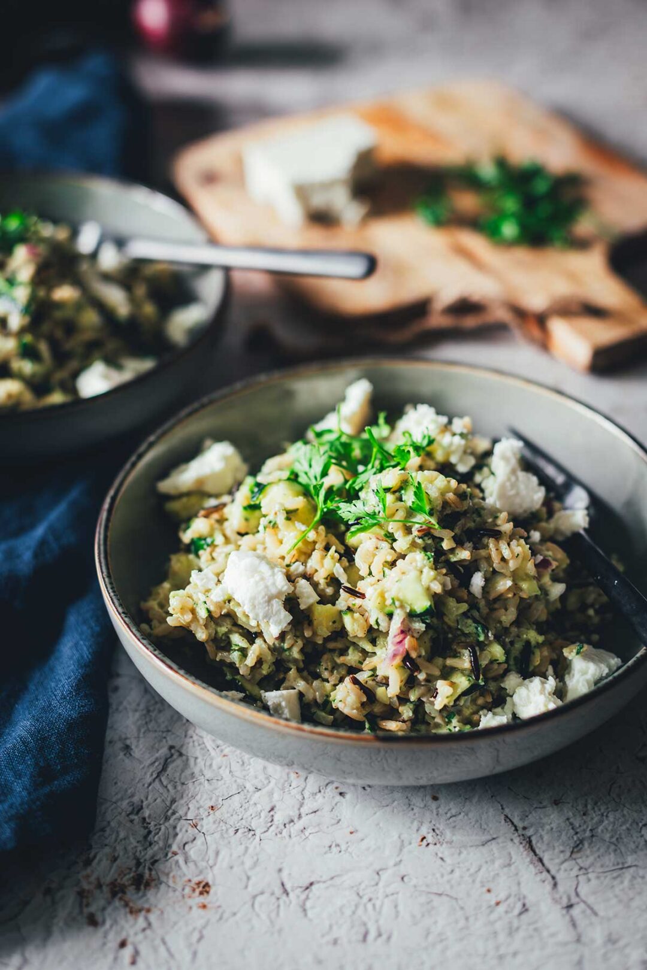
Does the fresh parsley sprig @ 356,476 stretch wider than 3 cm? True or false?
true
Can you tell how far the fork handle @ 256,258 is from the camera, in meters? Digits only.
0.618
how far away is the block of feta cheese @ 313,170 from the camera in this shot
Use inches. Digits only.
28.2
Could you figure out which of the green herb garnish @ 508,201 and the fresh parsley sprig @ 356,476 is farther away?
green herb garnish
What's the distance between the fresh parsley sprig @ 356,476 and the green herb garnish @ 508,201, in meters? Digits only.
0.273
